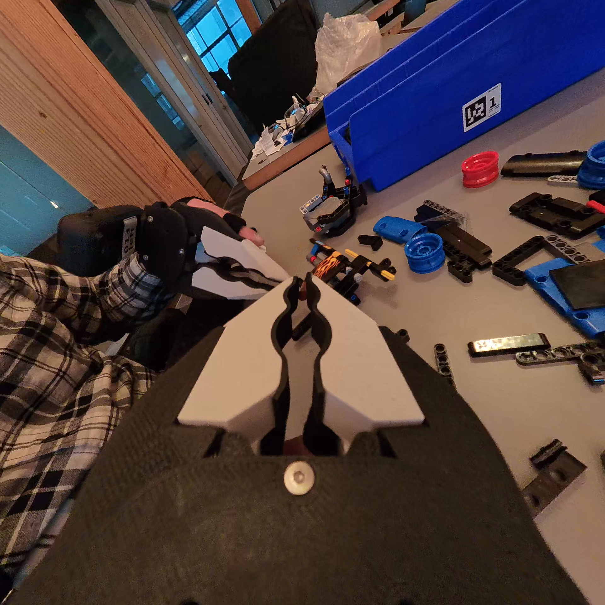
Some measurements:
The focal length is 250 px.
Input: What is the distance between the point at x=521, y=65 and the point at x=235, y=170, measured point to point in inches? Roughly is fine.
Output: 197 inches.
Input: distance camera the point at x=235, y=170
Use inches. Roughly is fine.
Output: 180 inches.
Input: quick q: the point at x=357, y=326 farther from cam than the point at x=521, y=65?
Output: No.
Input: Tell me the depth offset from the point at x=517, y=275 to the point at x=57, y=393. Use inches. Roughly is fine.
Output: 3 inches.
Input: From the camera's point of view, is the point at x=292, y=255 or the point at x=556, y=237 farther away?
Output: The point at x=292, y=255.
